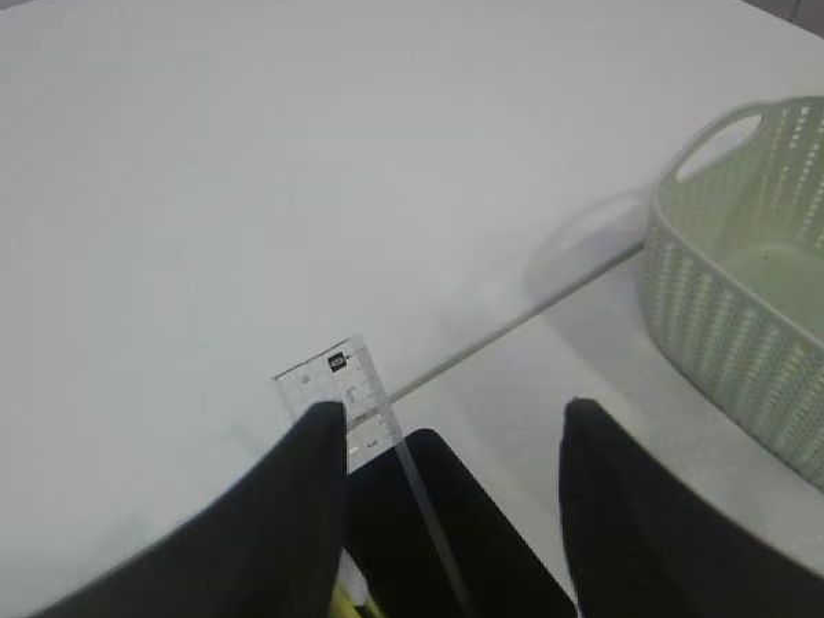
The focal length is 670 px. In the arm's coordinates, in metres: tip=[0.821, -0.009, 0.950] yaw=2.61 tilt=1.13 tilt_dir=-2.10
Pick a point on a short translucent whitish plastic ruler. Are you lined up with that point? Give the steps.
Short translucent whitish plastic ruler: at (340, 375)
Where the gripper would land if it went straight down: (449, 612)
Offset right in the image ≈ -0.033 m
Offset up in the image ≈ 0.057 m
Image right, in the arm's axes = (cos(yaw), sin(yaw)) = (cos(2.61), sin(2.61)) = (-0.862, 0.507)
Image up, in the arm's axes = (-sin(yaw), cos(yaw)) = (-0.507, -0.862)
Move = offset right · image right + offset up · image up = -0.033 · (-0.862, 0.507) + 0.057 · (-0.507, -0.862) = (0.000, -0.066) m
Goal = tip + move = (0.821, -0.009) + (0.000, -0.066) = (0.821, -0.075) m
Length of the move = √(0.000² + (-0.066)²) = 0.066 m
Lined up (within 0.02 m)? 0.066 ≥ 0.02, so no
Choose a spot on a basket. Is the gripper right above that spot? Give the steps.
Basket: at (760, 280)
Where the gripper would land if it went straight down: (449, 612)
Offset right in the image ≈ 0.179 m
Offset up in the image ≈ 0.206 m
Image right, in the arm's axes = (cos(yaw), sin(yaw)) = (cos(2.61), sin(2.61)) = (-0.862, 0.507)
Image up, in the arm's axes = (-sin(yaw), cos(yaw)) = (-0.507, -0.862)
Move = offset right · image right + offset up · image up = 0.179 · (-0.862, 0.507) + 0.206 · (-0.507, -0.862) = (-0.259, -0.087) m
Goal = tip + move = (0.821, -0.009) + (-0.259, -0.087) = (0.562, -0.096) m
Length of the move = √((-0.259)² + (-0.087)²) = 0.273 m
Lined up (within 0.02 m)? 0.273 ≥ 0.02, so no
